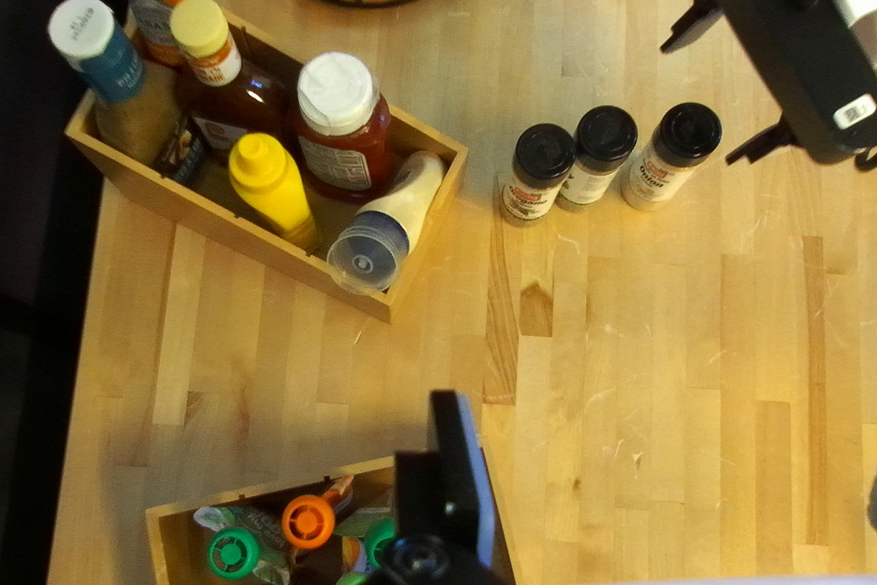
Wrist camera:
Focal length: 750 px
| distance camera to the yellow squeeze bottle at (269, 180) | 52.3cm |
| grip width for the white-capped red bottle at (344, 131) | 6.8cm |
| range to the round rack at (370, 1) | 67.9cm |
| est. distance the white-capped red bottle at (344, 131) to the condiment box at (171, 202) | 16.8cm |
